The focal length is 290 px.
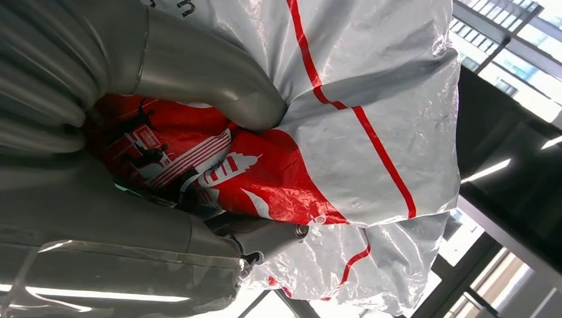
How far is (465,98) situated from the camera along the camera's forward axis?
15.86 inches

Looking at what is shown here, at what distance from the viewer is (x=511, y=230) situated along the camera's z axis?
0.358 metres

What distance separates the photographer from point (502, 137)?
1.262 feet

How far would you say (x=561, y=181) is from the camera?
1.187ft

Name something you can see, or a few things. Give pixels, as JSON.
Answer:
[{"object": "package", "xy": [371, 99]}]

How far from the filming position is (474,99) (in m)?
0.401
